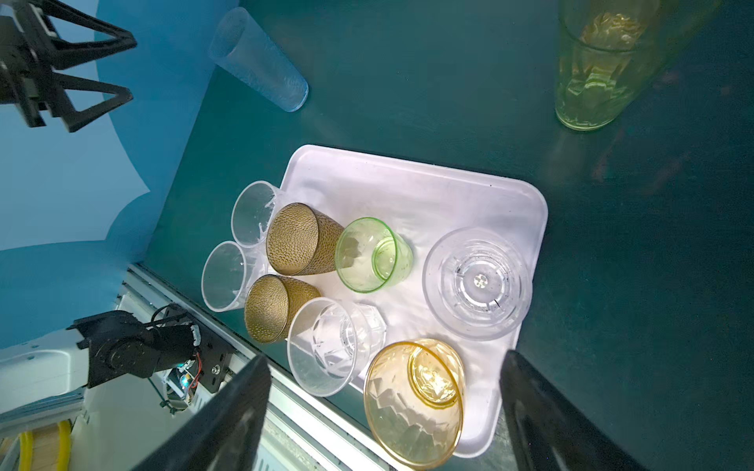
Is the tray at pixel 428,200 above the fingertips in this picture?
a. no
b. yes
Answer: b
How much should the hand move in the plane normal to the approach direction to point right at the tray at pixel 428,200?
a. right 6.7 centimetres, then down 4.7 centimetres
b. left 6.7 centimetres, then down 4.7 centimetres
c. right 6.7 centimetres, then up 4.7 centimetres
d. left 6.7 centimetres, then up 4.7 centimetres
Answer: a
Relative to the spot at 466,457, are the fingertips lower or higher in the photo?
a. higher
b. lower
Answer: a
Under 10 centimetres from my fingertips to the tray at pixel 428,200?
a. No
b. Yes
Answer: a
